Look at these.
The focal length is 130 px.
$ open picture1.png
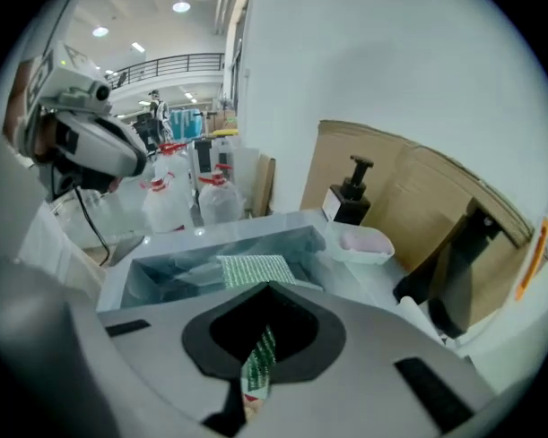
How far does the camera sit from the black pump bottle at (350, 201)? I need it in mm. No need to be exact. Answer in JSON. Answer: {"result_mm": 226}
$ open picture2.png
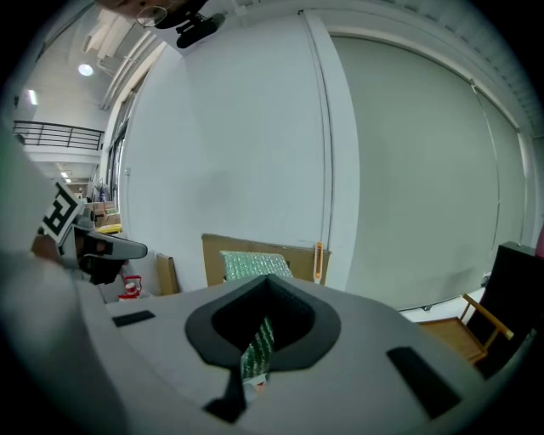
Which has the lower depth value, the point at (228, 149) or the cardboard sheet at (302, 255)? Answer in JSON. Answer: {"result": "cardboard sheet at (302, 255)"}
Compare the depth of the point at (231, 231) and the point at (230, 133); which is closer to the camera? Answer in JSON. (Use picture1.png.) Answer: {"result": "point at (231, 231)"}
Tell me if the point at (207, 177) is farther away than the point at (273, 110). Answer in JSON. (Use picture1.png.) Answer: {"result": true}
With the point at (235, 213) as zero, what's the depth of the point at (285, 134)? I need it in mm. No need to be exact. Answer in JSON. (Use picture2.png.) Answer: {"result_mm": -88}
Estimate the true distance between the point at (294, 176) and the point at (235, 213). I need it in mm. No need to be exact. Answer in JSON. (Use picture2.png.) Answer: {"result_mm": 304}
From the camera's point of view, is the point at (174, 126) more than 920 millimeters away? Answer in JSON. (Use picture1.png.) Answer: {"result": true}
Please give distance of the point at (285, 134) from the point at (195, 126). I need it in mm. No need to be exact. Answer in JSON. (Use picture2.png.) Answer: {"result_mm": 560}
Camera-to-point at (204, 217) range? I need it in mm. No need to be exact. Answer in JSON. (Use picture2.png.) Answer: {"result_mm": 620}
